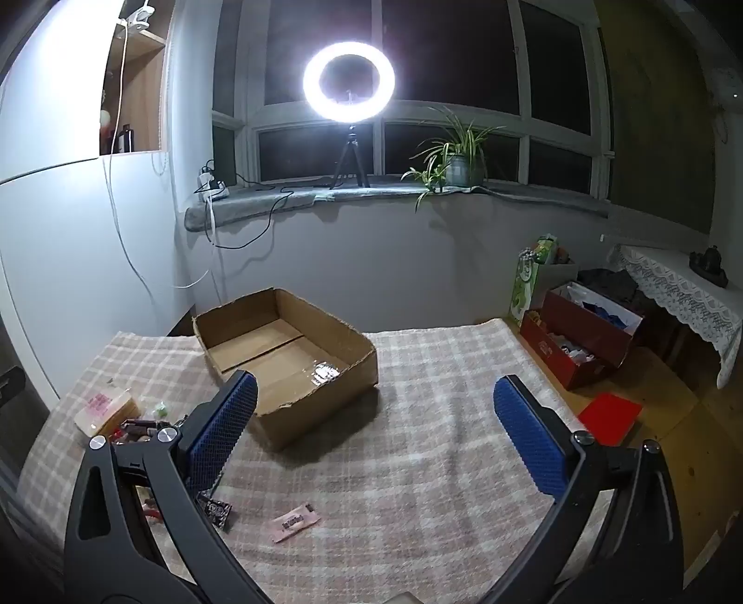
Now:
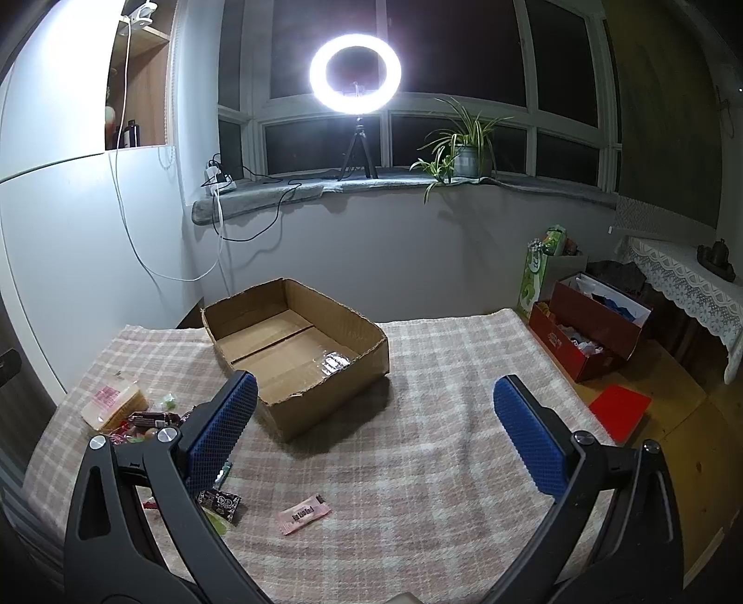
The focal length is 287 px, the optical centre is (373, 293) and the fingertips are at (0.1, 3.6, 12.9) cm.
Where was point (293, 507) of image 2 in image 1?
[283, 516]
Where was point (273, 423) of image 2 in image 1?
[263, 433]
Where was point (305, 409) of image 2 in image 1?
[295, 419]
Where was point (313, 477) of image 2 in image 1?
[303, 486]
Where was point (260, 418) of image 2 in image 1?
[251, 428]
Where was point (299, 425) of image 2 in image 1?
[289, 435]
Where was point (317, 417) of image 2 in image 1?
[307, 427]
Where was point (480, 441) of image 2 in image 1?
[468, 451]
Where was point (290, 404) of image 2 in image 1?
[280, 414]
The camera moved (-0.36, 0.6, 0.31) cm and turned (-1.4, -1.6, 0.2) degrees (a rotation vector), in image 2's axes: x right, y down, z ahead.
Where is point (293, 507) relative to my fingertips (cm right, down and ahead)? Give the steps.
Same point in image 1: (283, 516)
Lens distortion: too large to triangulate
Depth ≈ 19.5 cm
Right of the camera ≈ -7.1 cm
Down from the camera ≈ 19.1 cm
From the fingertips = (right, down, depth) − fingertips = (-7.1, 19.1, 19.5) − (0.1, 3.6, 12.9) = (-7.2, 15.5, 6.6) cm
Between the fingers? no
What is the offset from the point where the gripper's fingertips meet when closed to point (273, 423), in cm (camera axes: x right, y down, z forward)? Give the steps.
Same point in image 1: (263, 433)
Lens distortion: too large to triangulate
Depth ≈ 25.3 cm
Right of the camera ≈ -10.0 cm
Down from the camera ≈ 13.0 cm
From the fingertips = (right, down, depth) − fingertips = (-10.0, 13.0, 25.3) − (0.1, 3.6, 12.9) = (-10.1, 9.4, 12.4) cm
Between the fingers? no
